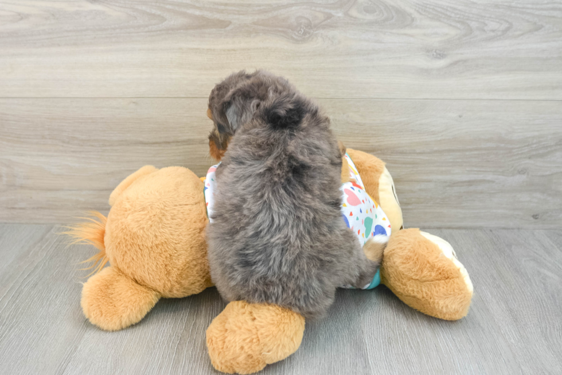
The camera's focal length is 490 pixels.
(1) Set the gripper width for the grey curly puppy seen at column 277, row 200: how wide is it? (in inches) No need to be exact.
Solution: 5
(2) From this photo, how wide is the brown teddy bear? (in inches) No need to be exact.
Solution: 9
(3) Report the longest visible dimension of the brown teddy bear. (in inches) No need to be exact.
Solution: 18
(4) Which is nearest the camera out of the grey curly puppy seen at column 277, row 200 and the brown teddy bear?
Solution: grey curly puppy
